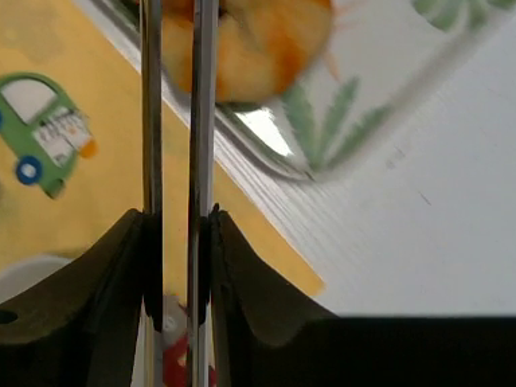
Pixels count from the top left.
The gripper's remaining advance to be level with the twisted roll near 268,22 is 6.6 inches.
The side-to-side move that centers the gripper on the twisted roll near 268,22 is 1.7 inches right.
